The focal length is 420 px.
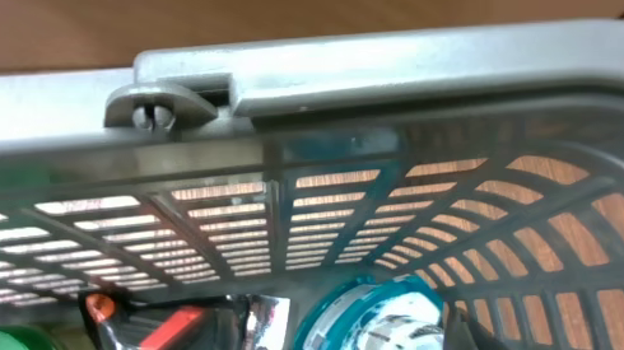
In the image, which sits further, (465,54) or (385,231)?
(385,231)

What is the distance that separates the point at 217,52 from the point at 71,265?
0.164 metres

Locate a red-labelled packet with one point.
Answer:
(159,332)

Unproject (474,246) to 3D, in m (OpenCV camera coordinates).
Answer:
(0.087, 0.038, 0.215)

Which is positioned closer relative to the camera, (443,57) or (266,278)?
(443,57)

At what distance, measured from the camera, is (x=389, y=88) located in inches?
3.43

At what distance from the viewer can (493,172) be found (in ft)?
0.477

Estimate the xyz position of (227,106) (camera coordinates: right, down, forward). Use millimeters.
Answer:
(-18, -14, 88)

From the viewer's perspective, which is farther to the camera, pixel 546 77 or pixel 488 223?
pixel 488 223

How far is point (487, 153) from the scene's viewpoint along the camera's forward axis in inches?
4.97

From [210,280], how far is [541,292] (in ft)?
0.683

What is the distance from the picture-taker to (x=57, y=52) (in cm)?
35.4

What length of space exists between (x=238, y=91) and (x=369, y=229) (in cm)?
13.9

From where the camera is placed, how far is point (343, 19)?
0.335 meters

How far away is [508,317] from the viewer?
21.0cm

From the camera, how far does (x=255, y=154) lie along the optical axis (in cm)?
10.3

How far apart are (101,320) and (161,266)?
0.078 meters

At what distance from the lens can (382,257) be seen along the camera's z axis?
28.3 centimetres
